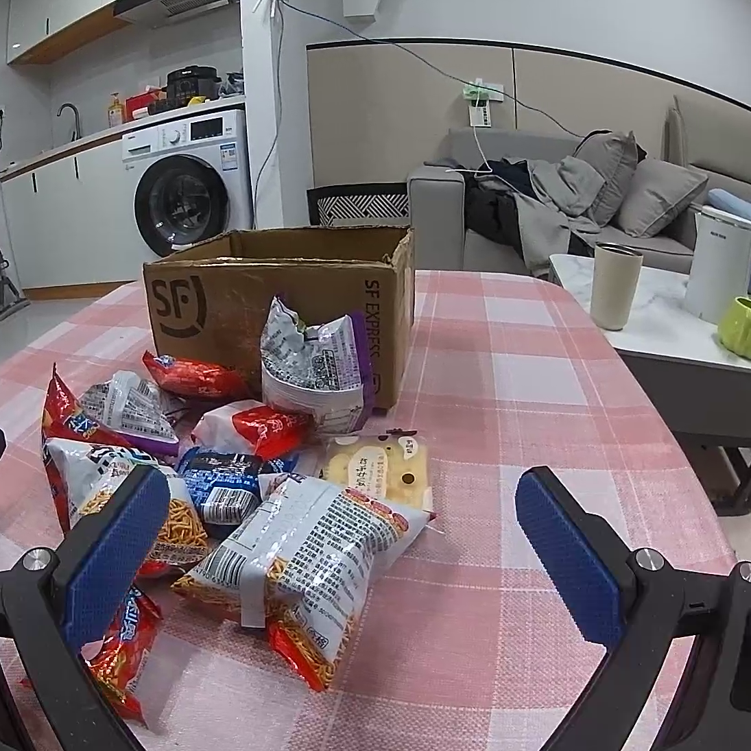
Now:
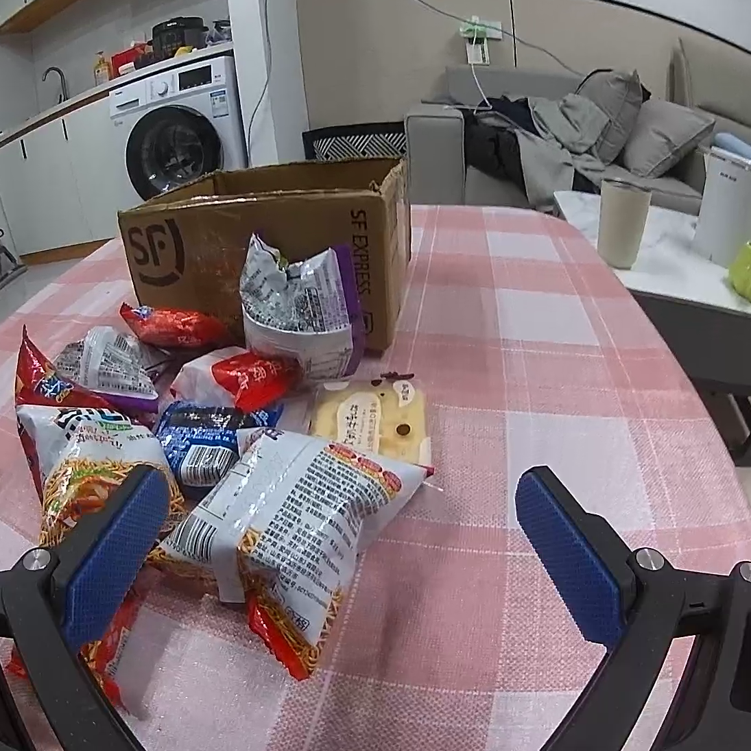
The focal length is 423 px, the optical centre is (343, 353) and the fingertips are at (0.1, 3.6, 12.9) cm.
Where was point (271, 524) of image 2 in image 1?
[297, 554]
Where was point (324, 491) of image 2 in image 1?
[342, 528]
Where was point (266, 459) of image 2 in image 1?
[292, 499]
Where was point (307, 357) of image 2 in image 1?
[322, 413]
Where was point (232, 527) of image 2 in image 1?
[261, 557]
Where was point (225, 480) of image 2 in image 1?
[253, 516]
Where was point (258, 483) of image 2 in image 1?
[284, 520]
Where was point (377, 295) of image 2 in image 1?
[385, 358]
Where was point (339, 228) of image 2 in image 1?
[355, 296]
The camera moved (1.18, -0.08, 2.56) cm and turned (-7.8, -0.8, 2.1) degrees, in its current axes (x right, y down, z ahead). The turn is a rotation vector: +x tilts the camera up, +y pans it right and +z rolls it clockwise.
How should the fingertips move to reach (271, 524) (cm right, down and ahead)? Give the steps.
In image 1: (297, 554)
Lens distortion: large, but it mostly cancels out here
Without the rotation = (297, 554) rotated by (7.8, 0.8, -2.1) degrees = (311, 488)
Shift in x = 311 - 271 = 40 px
Pixels from centre = 311 - 343 = -32 px
Depth = (focal length * move right - pixels from centre * move ahead) / shift = (423 * 1.18 - (-32) * 2.56) / 40 = (499.14 - (-81.92)) / 40 = 581.06 / 40 = 14.5 cm
Right of the camera: about -2.6 cm
Down from the camera: about 6.3 cm
Offset = (right, down, depth) - fingertips = (-2.6, 6.3, 14.5) - (0.1, 3.6, 12.9) = (-2.7, 2.7, 1.6) cm
Is that point where the fingertips would close? no
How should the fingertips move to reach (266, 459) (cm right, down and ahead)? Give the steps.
In image 1: (292, 499)
Lens distortion: small
Without the rotation = (292, 499) rotated by (7.8, 0.8, -2.1) degrees = (304, 438)
Shift in x = 304 - 266 = 38 px
Pixels from centre = 304 - 343 = -39 px
Depth = (focal length * move right - pixels from centre * move ahead) / shift = (423 * 1.18 - (-39) * 2.56) / 38 = (499.14 - (-99.84)) / 38 = 598.98 / 38 = 15.8 cm
Right of the camera: about -3.0 cm
Down from the camera: about 4.1 cm
Offset = (right, down, depth) - fingertips = (-3.0, 4.1, 15.8) - (0.1, 3.6, 12.9) = (-3.1, 0.5, 2.9) cm
Is that point where the fingertips would close? no
